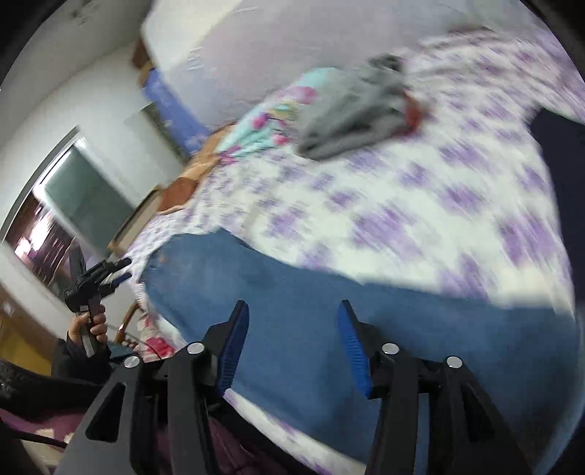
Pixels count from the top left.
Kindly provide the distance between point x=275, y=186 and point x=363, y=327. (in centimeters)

39.4

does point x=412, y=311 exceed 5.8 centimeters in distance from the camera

Yes

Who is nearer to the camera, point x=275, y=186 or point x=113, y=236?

point x=275, y=186

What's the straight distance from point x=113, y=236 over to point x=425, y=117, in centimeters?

203.1

